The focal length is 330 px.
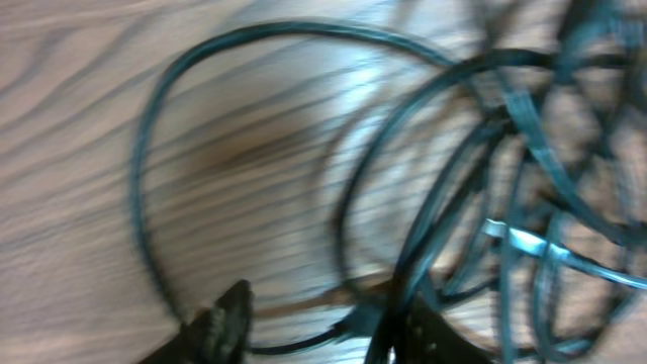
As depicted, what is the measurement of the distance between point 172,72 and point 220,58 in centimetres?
2.0

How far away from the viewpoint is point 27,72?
0.421ft

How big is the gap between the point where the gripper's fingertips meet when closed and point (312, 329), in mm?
70

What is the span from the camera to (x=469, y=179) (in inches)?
5.71

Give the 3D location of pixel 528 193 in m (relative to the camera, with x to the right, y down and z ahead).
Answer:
(0.092, 0.005, 0.148)

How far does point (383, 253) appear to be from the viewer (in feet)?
0.494

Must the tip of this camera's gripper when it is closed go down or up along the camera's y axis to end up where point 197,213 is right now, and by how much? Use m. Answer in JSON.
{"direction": "up", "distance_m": 0.020}

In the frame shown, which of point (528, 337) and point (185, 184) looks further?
point (528, 337)

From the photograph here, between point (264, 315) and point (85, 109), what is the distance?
0.117 m

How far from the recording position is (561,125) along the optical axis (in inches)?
5.65

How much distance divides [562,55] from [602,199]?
0.069 meters

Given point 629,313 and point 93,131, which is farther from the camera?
point 629,313

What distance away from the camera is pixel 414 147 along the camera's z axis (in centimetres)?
14.2

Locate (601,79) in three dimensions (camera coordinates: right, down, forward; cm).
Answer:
(12.1, -4.5, 14.2)

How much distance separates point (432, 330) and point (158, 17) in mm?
142

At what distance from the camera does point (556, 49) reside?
13.8cm

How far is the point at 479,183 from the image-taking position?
146 mm

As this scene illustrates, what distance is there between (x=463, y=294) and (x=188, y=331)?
5.22 inches

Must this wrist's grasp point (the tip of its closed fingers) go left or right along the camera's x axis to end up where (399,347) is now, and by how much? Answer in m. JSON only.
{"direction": "right", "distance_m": 0.020}

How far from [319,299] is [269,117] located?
0.281ft

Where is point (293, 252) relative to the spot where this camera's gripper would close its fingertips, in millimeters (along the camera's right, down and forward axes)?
(-13, -3, 52)

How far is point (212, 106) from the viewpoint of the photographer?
0.135 metres

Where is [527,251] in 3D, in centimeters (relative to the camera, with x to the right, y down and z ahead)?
(9.5, 3.2, 15.3)

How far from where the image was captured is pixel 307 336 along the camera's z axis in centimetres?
15.6
